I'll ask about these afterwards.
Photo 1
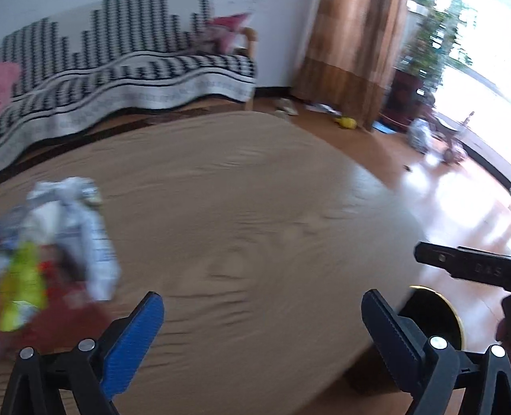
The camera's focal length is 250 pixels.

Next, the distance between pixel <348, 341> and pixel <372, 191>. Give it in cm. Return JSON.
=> {"estimate_cm": 26.3}
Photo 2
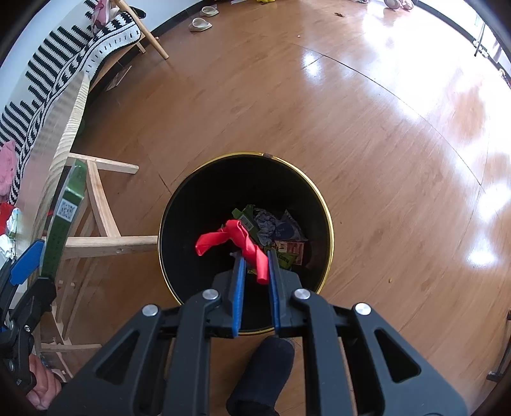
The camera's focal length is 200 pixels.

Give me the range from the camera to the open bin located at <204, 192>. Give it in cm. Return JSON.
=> {"estimate_cm": 32.7}
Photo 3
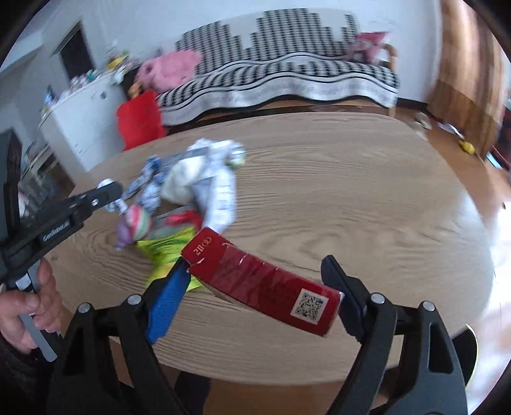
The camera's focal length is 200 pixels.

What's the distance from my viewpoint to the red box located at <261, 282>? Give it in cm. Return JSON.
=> {"estimate_cm": 8.8}
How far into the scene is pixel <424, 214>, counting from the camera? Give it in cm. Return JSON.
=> {"estimate_cm": 20.9}
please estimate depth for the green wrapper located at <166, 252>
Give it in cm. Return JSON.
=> {"estimate_cm": 19.7}
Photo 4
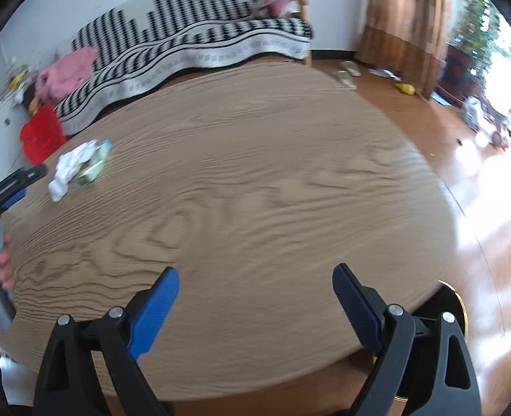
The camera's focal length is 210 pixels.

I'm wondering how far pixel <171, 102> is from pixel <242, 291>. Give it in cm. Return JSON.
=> {"estimate_cm": 35.3}
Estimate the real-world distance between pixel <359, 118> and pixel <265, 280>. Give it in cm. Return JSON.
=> {"estimate_cm": 24.6}
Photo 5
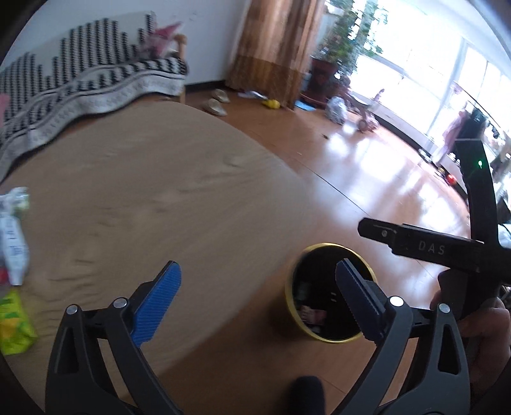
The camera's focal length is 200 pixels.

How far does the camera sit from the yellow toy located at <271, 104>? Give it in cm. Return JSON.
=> {"estimate_cm": 165.1}
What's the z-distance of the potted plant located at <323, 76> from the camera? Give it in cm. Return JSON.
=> {"estimate_cm": 178.9}
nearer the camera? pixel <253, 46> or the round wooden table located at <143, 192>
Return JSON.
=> {"estimate": "round wooden table located at <143, 192>"}
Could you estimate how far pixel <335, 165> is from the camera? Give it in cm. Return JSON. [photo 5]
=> {"estimate_cm": 121.2}
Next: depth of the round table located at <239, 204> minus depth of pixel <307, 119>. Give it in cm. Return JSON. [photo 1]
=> {"estimate_cm": -148.3}
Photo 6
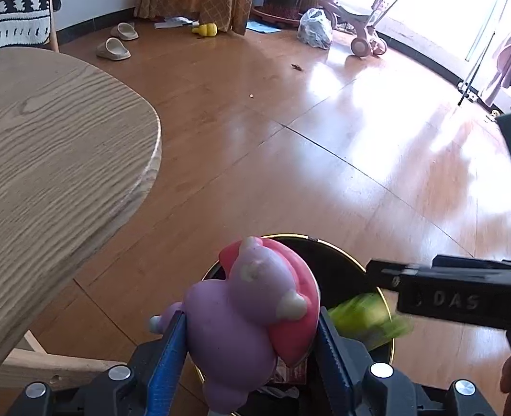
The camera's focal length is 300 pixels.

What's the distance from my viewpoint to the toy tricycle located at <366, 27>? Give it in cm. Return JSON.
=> {"estimate_cm": 176.1}
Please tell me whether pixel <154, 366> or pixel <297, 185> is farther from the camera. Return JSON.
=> {"estimate": "pixel <297, 185>"}
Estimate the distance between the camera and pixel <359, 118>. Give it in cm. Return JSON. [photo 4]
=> {"estimate_cm": 24.9}
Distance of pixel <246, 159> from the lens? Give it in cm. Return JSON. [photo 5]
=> {"estimate_cm": 30.8}
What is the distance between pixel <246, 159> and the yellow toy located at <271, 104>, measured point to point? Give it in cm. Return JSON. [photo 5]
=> {"estimate_cm": 161.4}
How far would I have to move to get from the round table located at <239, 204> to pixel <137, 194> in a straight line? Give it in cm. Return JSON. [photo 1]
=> {"estimate_cm": 14.4}
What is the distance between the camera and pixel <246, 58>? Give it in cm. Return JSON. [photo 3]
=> {"estimate_cm": 111.2}
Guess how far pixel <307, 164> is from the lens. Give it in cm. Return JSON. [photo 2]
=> {"estimate_cm": 50.7}
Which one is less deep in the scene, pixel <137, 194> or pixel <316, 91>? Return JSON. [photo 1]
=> {"estimate": "pixel <137, 194>"}
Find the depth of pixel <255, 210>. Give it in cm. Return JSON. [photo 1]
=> {"estimate_cm": 31.3}
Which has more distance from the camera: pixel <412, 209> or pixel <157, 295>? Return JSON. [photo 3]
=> {"estimate": "pixel <412, 209>"}
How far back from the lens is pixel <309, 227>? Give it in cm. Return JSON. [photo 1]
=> {"estimate_cm": 29.9}
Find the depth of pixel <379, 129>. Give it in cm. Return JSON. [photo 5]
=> {"estimate_cm": 218.3}
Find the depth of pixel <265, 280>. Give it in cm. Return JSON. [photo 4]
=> {"estimate_cm": 15.0}
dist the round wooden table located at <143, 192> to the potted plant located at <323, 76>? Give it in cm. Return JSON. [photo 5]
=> {"estimate_cm": 232.4}
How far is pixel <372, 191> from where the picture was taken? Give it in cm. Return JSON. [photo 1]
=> {"estimate_cm": 37.8}
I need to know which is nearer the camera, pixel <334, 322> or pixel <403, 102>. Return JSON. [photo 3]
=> {"estimate": "pixel <334, 322>"}
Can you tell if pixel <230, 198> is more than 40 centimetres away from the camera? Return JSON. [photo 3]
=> {"estimate": false}
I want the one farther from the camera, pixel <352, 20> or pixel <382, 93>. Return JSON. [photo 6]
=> {"estimate": "pixel <352, 20>"}
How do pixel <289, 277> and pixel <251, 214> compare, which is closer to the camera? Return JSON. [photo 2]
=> {"estimate": "pixel <289, 277>"}
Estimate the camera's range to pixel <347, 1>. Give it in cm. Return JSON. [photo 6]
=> {"estimate_cm": 190.3}
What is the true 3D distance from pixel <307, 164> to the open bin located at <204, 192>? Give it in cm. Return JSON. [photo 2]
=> {"estimate_cm": 30.3}
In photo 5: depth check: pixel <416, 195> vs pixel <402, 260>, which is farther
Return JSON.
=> {"estimate": "pixel <416, 195>"}
